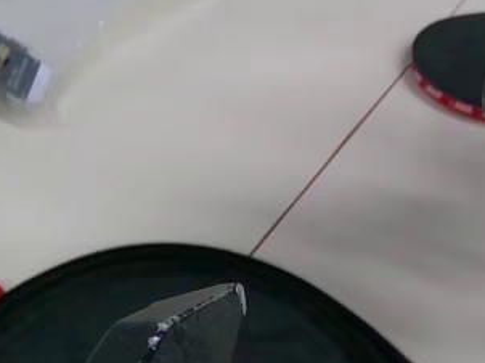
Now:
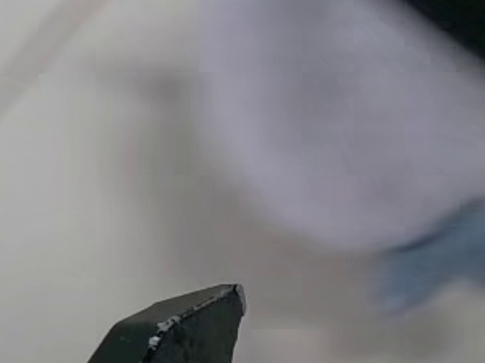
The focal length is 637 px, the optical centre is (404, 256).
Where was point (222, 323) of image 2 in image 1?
on the gripper
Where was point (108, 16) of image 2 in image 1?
out of view
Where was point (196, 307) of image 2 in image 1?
on the gripper
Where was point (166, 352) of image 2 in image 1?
on the gripper
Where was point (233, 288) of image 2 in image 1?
on the gripper
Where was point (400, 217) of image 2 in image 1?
out of view
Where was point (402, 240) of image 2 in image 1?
out of view
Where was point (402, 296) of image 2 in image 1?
out of view
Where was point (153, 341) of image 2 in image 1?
on the gripper
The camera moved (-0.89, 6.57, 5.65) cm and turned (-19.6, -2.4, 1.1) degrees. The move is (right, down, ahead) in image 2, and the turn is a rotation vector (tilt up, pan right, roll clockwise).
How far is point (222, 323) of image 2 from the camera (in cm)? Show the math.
Same point in image 1: it moves with the camera, so can't triangulate
Estimated depth: about 9.3 cm
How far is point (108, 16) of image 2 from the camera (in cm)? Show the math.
Same point in image 1: out of view, so can't triangulate
Estimated depth: about 19.6 cm
